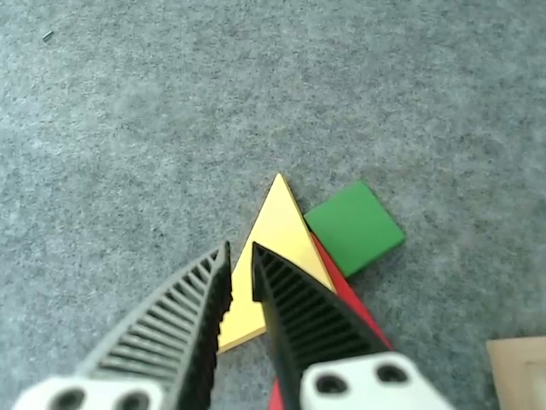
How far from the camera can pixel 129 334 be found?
89 millimetres

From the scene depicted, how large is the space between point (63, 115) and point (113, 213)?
76 millimetres

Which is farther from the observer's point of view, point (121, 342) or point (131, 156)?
point (131, 156)

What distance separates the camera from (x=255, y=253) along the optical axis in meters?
0.130

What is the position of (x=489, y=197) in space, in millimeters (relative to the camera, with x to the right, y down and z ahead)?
(107, -4, 190)

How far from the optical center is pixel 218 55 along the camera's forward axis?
9.39 inches

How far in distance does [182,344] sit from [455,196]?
6.20 inches

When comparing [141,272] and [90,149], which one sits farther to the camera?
[90,149]

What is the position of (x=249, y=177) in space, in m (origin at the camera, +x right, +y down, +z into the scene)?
(-0.012, -0.015, 0.206)

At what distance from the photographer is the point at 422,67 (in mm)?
221

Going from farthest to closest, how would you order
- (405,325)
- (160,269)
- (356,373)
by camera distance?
1. (160,269)
2. (405,325)
3. (356,373)

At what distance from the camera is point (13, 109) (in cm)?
23.9

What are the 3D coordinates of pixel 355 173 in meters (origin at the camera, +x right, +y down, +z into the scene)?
(0.044, -0.017, 0.201)

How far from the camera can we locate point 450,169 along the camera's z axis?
197mm

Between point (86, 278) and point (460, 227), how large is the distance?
18.6 centimetres

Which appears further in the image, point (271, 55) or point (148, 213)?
point (271, 55)

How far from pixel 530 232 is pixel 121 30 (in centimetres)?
26.5

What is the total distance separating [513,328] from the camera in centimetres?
16.7

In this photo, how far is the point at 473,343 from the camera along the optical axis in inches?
6.57

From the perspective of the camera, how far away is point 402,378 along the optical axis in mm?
75

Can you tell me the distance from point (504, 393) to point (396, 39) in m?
0.190

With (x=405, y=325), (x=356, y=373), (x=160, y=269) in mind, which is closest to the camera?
(x=356, y=373)

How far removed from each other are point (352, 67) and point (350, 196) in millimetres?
86
